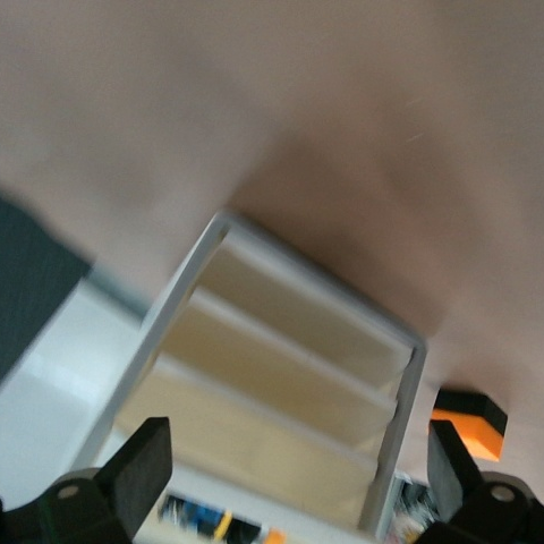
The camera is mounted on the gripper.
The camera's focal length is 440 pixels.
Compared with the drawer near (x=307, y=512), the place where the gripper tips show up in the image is higher.
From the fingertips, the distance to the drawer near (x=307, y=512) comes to 11.7 in.
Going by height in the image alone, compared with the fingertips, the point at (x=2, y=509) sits lower.
